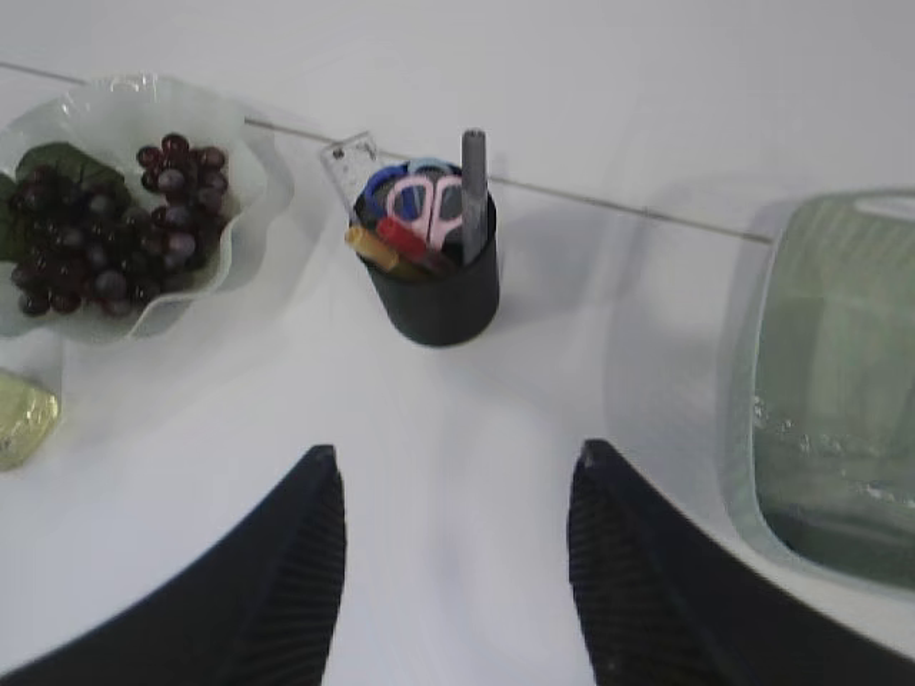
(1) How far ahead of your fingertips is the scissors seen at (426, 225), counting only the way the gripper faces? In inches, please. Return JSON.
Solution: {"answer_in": 11.2}
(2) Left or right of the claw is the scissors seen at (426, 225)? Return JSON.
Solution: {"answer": "left"}
